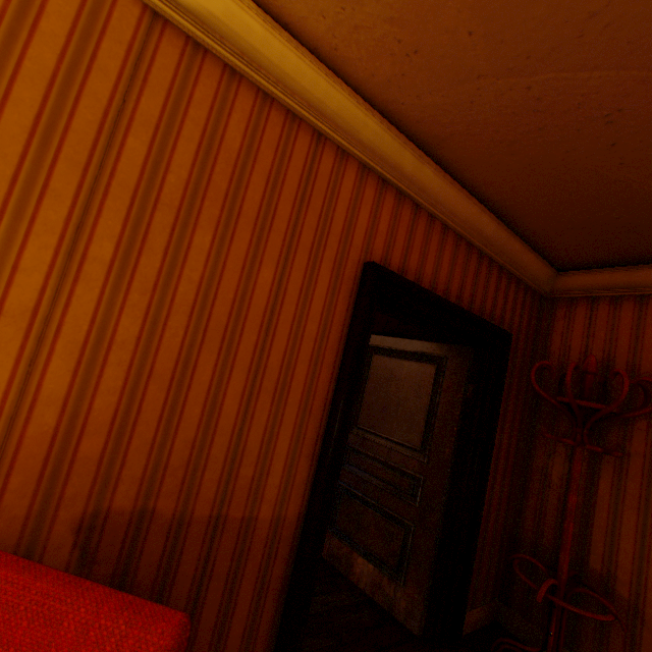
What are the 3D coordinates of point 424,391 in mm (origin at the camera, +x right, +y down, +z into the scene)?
(879, 588, 2916)

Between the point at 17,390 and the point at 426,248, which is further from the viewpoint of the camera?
the point at 426,248

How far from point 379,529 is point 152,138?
321cm

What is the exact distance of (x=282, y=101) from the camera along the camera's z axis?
1550mm

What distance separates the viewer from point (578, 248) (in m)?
2.63

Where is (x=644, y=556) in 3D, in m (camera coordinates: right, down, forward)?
(2.23, 1.62, 2.29)

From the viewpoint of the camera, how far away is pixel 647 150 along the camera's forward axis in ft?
5.29

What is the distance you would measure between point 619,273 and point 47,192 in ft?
12.4

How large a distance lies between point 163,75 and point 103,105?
27 centimetres

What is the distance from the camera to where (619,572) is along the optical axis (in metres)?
2.36

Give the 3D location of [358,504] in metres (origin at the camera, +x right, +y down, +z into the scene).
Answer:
(0.30, 1.69, 3.08)

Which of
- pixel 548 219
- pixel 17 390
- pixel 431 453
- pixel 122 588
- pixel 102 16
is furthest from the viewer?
pixel 431 453

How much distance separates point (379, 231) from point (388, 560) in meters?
2.68

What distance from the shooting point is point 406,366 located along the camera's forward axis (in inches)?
122

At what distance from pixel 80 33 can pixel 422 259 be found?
1.92 meters

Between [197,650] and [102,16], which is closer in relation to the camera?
[102,16]

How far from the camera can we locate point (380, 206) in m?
1.96

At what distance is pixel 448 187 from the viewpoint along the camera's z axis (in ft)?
7.09

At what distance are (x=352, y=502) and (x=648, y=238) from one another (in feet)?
10.4

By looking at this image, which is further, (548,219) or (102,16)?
(548,219)

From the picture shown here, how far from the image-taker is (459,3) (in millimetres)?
1199

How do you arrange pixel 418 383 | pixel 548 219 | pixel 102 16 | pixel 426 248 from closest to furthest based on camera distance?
pixel 102 16
pixel 426 248
pixel 548 219
pixel 418 383

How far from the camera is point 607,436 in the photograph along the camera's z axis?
2.61m
